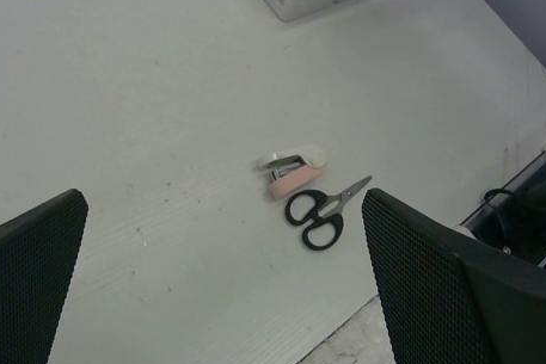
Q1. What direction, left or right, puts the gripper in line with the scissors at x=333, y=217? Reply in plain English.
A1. Relative to the gripper, the scissors at x=333, y=217 are on the right.

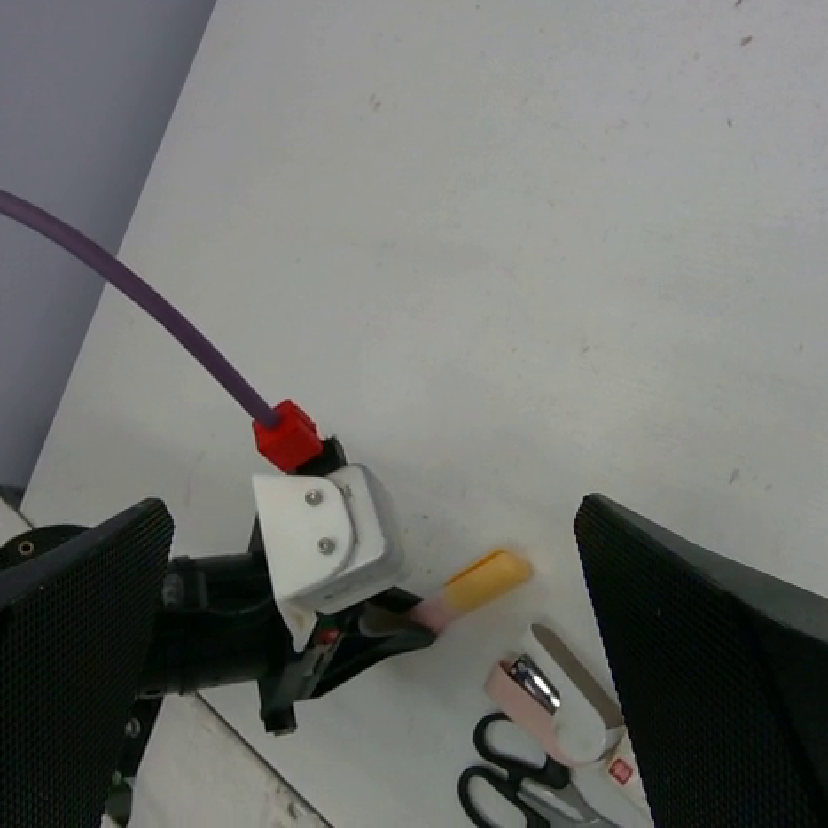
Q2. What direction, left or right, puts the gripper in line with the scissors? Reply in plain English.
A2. Relative to the gripper, the scissors are on the right.

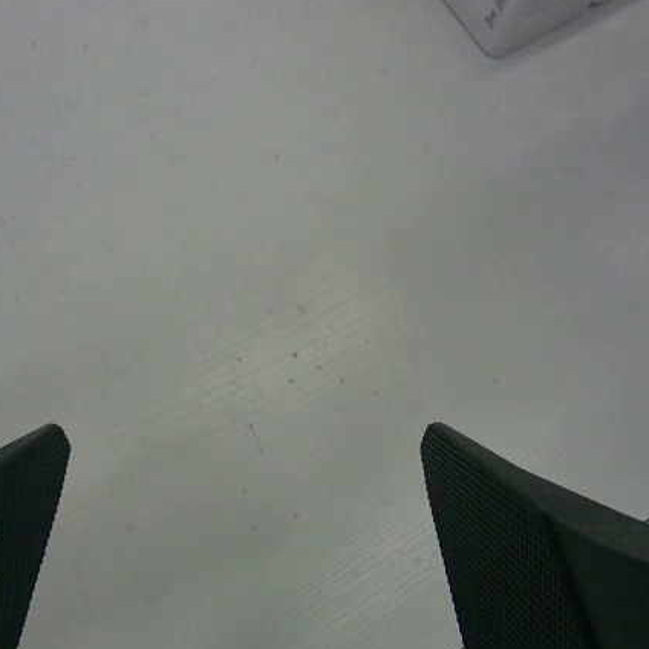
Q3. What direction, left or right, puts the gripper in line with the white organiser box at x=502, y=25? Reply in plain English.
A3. Relative to the gripper, the white organiser box is on the right.

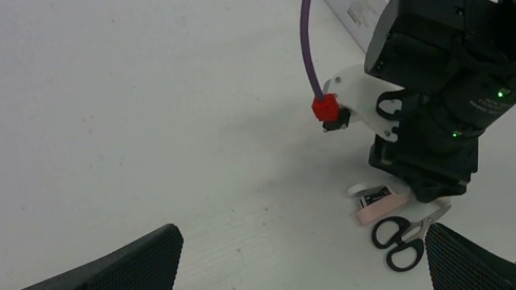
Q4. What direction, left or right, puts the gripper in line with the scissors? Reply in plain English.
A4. Relative to the gripper, the scissors are on the right.

